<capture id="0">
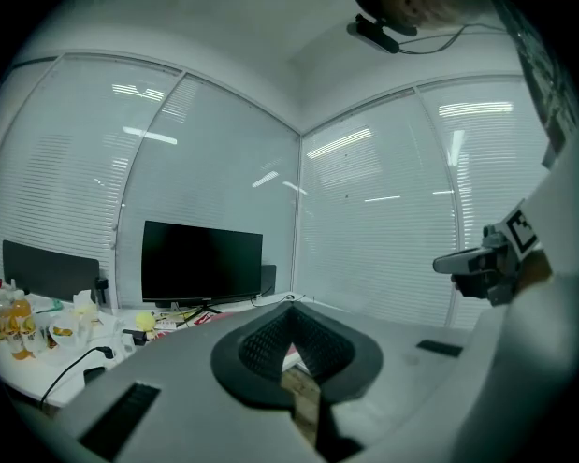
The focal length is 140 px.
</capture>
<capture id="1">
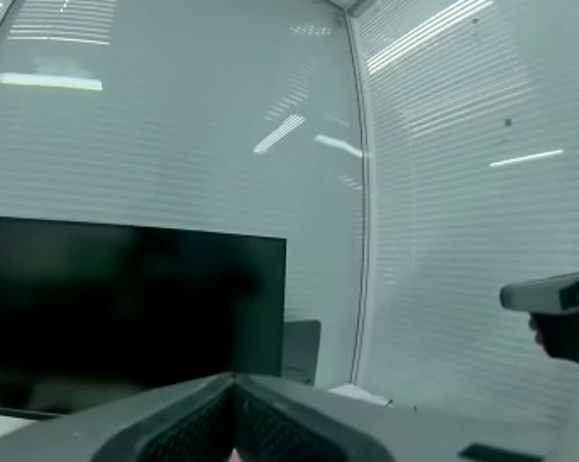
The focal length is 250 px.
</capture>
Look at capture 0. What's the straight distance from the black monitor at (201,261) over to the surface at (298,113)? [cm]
190.2 centimeters
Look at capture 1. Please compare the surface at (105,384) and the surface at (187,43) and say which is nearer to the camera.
the surface at (105,384)
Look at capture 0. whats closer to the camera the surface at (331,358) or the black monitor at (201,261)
the surface at (331,358)
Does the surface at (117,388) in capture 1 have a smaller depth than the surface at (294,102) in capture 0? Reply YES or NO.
YES
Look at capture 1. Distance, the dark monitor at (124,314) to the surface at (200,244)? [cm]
18.3 centimeters
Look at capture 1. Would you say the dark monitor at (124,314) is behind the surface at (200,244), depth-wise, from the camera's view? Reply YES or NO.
NO
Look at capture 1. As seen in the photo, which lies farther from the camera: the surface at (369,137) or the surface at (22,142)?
the surface at (369,137)
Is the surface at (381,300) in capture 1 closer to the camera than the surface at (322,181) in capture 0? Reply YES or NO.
YES
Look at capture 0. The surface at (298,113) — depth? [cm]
144.8 centimeters
